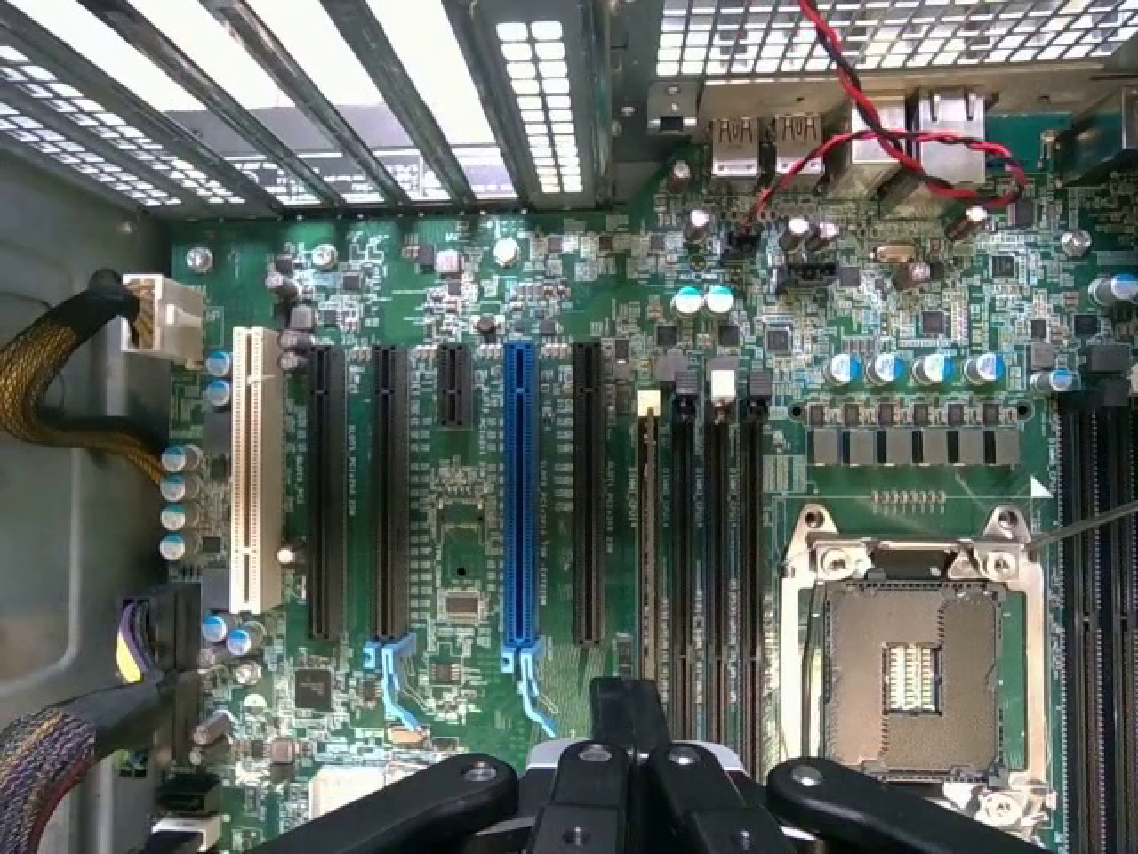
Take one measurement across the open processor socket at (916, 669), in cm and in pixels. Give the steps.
Actual size ≈ 7.8 cm
Edges: (779, 668), (1046, 671)
Size in pixels = √((1046 - 779)² + (671 - 668)²) = 267 px
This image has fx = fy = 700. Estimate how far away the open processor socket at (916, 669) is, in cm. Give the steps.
Depth = focal length · actual size / size in pixels = 700 · 7.8 / 267 = 20.4 cm
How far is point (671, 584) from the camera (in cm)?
21.2
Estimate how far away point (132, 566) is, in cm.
21.5
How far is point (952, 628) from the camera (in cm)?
20.6
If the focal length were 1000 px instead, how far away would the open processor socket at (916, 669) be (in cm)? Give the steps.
Depth = focal length · actual size / size in pixels = 1000 · 7.8 / 267 = 29.2 cm
